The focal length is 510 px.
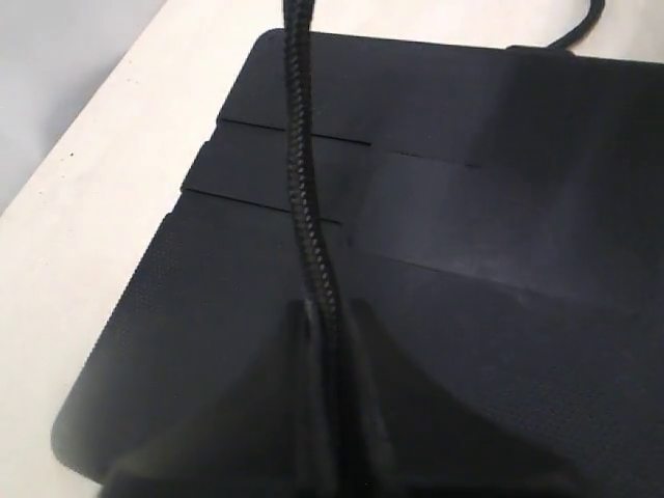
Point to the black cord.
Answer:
(299,176)

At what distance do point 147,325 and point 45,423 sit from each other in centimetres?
11.0

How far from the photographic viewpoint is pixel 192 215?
212mm

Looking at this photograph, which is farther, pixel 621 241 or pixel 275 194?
pixel 275 194

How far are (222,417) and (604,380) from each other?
4.98 inches

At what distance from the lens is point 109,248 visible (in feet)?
0.967

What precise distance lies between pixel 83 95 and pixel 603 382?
0.356m

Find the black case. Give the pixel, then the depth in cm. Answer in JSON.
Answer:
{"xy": [498, 229], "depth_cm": 17.8}

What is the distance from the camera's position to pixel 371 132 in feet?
0.684

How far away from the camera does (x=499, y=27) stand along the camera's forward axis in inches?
11.67

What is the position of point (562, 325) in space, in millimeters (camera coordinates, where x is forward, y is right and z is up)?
(159, 72, -31)

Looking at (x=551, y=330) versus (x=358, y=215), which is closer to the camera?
(x=551, y=330)

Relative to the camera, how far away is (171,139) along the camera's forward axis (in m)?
0.323

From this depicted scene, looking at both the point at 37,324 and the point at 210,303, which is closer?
the point at 210,303

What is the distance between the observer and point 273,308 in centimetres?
18.3

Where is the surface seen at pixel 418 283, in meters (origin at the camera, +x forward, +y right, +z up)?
(0.176, 0.031, -0.020)

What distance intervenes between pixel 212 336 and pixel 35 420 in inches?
5.44

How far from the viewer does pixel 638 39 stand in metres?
0.269

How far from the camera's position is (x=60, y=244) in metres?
0.305
